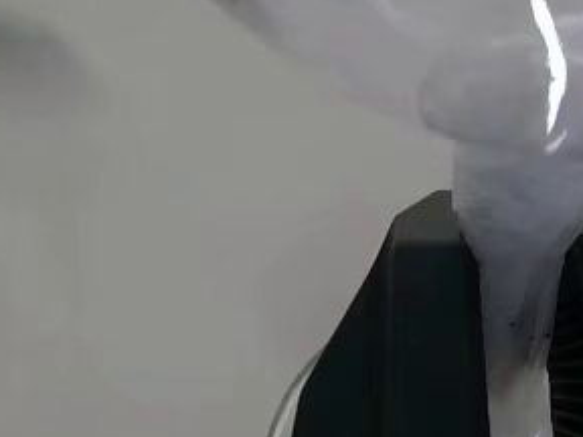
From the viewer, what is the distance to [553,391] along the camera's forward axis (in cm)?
7.9

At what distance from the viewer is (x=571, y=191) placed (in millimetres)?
69

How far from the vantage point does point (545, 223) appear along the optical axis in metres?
0.070

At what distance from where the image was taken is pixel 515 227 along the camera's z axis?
2.78 inches

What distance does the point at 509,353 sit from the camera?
0.266ft

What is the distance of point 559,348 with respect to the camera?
7.6 cm

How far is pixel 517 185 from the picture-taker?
2.69 inches

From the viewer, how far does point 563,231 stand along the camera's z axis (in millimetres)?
71
